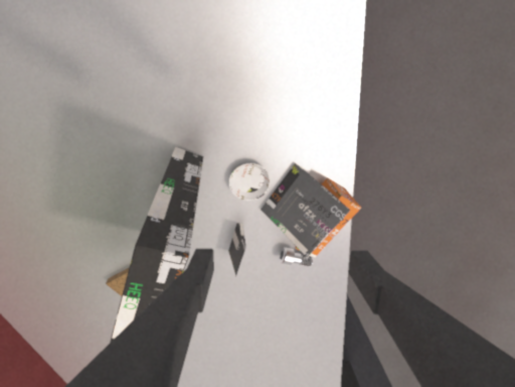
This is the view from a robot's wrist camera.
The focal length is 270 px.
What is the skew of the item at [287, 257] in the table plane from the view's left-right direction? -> 21°
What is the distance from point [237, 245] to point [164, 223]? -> 18.2 cm
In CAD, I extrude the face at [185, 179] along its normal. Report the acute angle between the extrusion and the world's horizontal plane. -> 0°
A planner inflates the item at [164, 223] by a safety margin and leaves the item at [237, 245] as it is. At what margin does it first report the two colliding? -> 7.1 cm
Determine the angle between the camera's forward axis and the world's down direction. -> 31°
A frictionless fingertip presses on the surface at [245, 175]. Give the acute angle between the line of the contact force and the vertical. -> 0°
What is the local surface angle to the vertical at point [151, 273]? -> 90°
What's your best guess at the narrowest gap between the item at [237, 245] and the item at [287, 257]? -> 6.6 cm
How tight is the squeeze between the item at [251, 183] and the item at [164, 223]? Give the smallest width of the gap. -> 3.7 cm
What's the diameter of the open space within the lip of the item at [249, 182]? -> 4.9 cm
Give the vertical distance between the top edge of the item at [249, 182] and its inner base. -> 0.8 cm
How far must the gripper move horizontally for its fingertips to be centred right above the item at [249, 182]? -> 5.5 cm
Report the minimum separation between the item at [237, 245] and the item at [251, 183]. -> 4.4 cm
